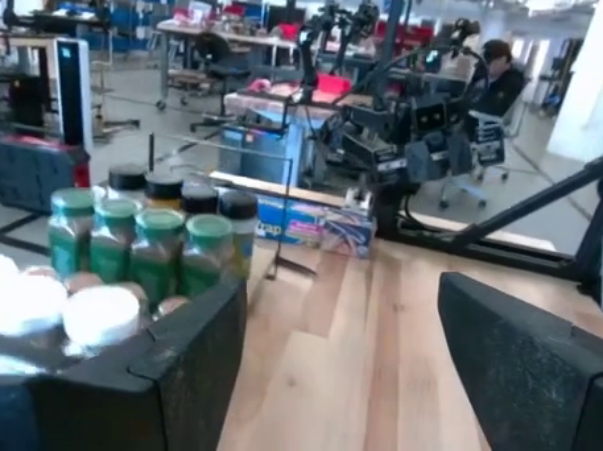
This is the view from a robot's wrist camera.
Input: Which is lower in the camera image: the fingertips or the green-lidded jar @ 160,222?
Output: the fingertips
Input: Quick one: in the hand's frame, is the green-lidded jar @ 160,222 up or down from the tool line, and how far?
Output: 8.4 cm down
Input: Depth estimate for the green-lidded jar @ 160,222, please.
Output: 39.6 cm
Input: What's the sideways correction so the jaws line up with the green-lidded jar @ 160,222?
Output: 14.3 cm to the left
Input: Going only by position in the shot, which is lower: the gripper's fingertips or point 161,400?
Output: point 161,400
